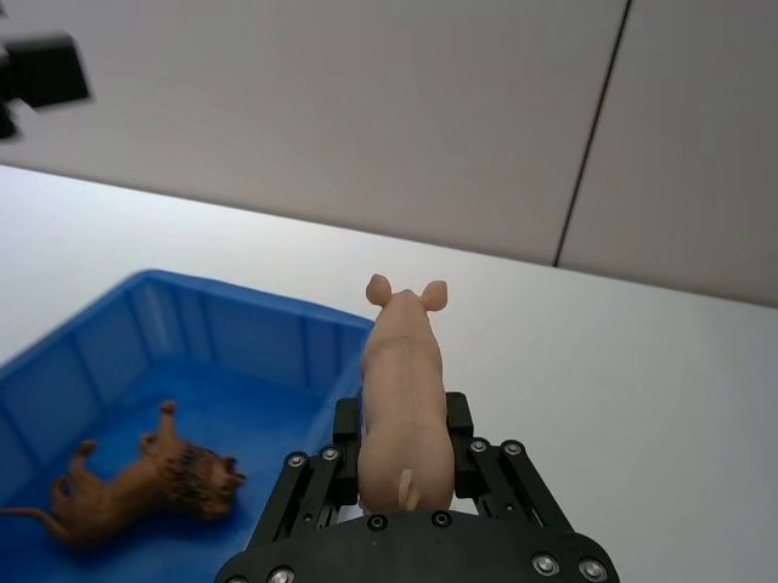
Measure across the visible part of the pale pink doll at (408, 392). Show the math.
Actual span ≈ 2.7 cm
Edge pixels: (363, 394), (444, 391)
Span in pixels = √((444 − 363)² + (394 − 391)²) = 81 px
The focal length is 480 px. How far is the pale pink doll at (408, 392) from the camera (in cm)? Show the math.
Depth = focal length × actual span ÷ span in pixels = 480 × 2.7 ÷ 81 = 16.0 cm
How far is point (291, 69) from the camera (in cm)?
47.7
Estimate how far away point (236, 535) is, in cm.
25.2
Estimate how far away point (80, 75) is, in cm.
14.7
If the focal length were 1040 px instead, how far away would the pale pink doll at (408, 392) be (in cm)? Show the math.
Depth = focal length × actual span ÷ span in pixels = 1040 × 2.7 ÷ 81 = 34.7 cm
